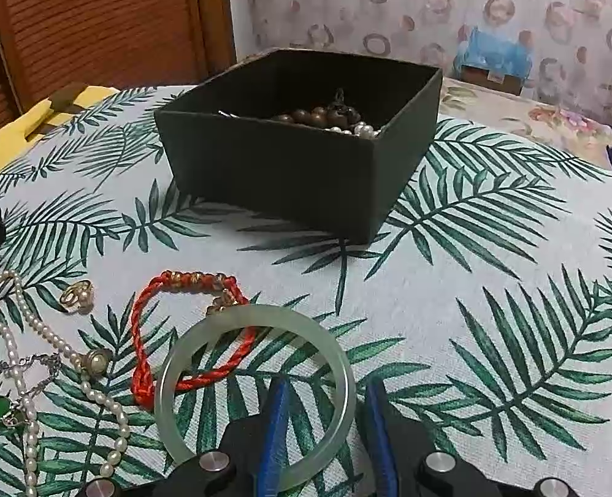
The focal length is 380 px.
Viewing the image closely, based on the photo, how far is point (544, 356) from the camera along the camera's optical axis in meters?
0.13

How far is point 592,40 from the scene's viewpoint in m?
1.24

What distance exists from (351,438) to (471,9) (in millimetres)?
2067

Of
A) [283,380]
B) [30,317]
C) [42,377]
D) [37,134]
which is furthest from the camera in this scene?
[37,134]

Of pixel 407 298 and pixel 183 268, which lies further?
pixel 183 268

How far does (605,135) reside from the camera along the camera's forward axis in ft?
3.01

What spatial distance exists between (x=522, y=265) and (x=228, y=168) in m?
0.16

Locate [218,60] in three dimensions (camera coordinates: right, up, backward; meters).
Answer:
(-0.347, 0.744, -1.325)

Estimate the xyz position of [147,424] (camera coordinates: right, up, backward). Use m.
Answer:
(-0.060, -0.063, -0.121)

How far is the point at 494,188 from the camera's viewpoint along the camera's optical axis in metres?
0.21

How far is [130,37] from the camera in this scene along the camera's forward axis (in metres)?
0.92

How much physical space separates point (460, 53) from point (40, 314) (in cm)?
205.0

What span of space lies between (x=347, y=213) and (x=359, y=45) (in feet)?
6.79

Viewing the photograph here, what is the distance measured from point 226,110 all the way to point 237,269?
0.405ft

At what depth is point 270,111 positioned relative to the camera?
10.98 inches

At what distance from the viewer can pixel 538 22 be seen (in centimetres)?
136.5

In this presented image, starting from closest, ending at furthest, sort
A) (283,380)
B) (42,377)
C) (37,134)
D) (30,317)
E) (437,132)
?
(283,380) → (42,377) → (30,317) → (437,132) → (37,134)

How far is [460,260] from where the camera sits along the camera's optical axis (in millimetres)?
169

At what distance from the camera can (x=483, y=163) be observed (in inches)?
9.15

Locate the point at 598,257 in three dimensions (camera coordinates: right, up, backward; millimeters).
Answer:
(162, 1, -164)

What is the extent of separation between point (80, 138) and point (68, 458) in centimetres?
33.6

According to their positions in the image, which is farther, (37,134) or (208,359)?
(37,134)

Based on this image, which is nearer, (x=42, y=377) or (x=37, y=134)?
(x=42, y=377)
